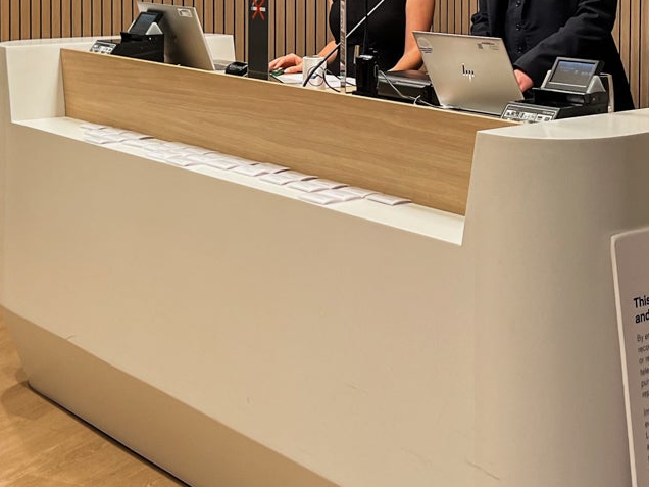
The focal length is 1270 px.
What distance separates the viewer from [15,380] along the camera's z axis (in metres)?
4.79

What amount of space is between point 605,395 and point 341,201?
2.73ft

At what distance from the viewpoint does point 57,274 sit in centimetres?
426

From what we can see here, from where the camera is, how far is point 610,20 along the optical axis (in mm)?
4293

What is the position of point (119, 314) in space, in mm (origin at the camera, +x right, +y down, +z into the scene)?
(-629, 217, 3926)

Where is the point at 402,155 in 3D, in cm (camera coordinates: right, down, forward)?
(19, -22, 310)

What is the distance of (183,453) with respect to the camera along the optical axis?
3813 millimetres

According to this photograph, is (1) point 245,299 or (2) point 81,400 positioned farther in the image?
(2) point 81,400

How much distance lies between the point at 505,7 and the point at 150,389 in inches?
76.9

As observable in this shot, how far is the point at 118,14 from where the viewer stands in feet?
21.3

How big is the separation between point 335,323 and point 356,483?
38 centimetres

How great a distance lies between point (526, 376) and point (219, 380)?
3.81 feet

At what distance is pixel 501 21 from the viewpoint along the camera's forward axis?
467 centimetres

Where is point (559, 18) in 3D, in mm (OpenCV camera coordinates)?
(833, -795, 4441)

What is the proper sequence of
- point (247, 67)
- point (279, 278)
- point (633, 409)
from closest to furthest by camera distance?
1. point (633, 409)
2. point (279, 278)
3. point (247, 67)

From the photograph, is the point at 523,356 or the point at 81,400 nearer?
the point at 523,356

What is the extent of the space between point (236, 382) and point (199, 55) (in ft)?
4.14

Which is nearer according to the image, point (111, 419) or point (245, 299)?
point (245, 299)

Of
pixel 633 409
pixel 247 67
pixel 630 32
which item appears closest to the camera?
pixel 633 409

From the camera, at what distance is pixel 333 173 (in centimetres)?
336

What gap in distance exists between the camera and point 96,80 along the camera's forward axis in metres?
4.43

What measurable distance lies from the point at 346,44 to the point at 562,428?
1663mm

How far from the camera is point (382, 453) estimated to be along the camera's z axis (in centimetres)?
292
